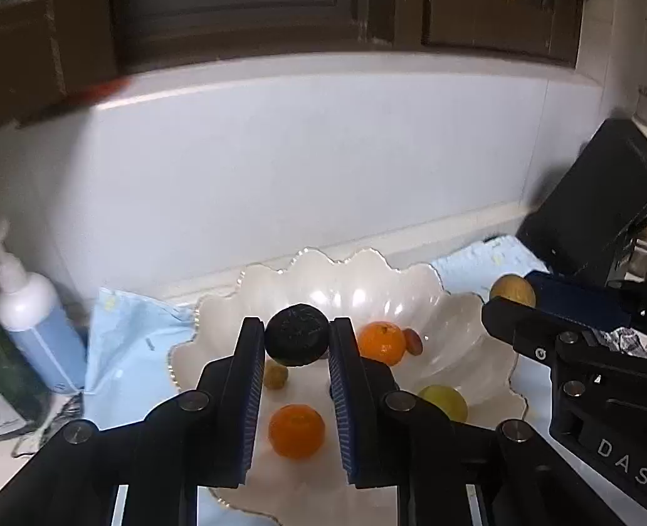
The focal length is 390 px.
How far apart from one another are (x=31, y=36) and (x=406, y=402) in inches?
10.40

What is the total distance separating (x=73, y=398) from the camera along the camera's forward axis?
29.9 centimetres

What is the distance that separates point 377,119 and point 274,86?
0.108 meters

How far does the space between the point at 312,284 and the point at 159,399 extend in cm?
19.0

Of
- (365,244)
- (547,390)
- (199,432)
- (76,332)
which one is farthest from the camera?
(365,244)

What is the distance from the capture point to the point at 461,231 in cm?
48.3

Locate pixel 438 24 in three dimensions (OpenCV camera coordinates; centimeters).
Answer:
(14.0, -27.3, 37.2)

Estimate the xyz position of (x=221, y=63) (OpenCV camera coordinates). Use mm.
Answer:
(-91, -180, 306)

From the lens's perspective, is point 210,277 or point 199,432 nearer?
point 199,432

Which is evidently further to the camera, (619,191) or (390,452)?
(619,191)

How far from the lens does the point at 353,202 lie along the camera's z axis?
0.399m

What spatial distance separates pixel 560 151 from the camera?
50.4cm

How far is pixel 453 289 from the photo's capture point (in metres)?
0.443

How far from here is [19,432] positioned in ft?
0.839

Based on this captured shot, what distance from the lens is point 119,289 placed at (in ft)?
1.130

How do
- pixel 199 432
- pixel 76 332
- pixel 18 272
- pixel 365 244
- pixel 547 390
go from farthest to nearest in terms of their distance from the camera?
pixel 365 244 > pixel 547 390 > pixel 76 332 > pixel 18 272 > pixel 199 432

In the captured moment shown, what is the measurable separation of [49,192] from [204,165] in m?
0.139

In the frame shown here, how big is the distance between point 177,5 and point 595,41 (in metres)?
0.640

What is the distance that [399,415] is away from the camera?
0.249 feet

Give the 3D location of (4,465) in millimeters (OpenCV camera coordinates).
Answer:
(-294, 204, 232)

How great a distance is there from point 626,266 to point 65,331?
25.85 inches

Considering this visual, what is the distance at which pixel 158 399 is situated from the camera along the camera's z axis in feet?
1.047

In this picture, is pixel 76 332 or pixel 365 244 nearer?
pixel 76 332
